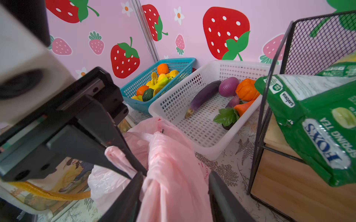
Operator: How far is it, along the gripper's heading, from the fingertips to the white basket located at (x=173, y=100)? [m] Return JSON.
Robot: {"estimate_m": 0.352}
